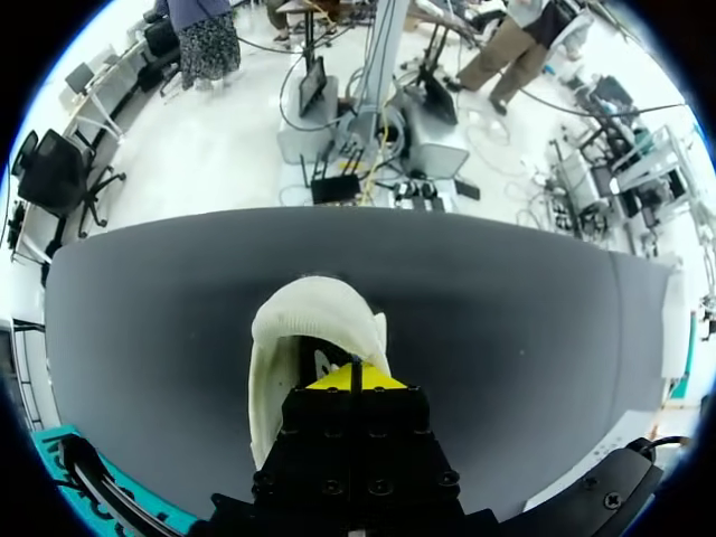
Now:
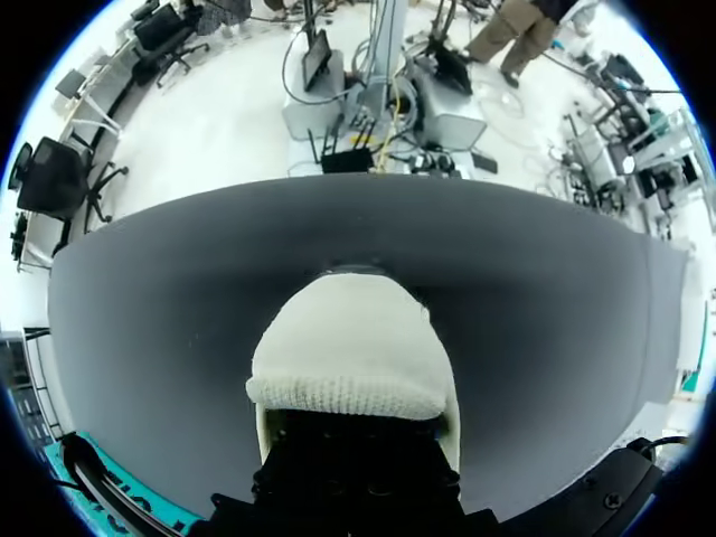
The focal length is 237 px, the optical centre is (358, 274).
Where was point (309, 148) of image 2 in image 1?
[300, 172]
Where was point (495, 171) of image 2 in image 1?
[477, 198]
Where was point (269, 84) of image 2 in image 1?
[267, 106]
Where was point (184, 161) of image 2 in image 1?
[180, 175]
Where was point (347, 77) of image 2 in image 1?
[340, 103]
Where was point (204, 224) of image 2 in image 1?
[209, 239]
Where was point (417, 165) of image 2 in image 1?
[401, 192]
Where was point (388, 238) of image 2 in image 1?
[356, 259]
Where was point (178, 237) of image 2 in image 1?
[186, 248]
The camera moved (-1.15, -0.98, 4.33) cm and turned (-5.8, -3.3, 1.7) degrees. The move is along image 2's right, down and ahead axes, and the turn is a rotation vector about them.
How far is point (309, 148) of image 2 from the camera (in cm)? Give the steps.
Match in image 1: (300, 172)
Lens distortion: too large to triangulate
Depth ≈ 85.7 cm
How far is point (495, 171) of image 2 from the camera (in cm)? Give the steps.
Match in image 1: (477, 198)
Lens distortion: too large to triangulate
Depth ≈ 97.3 cm
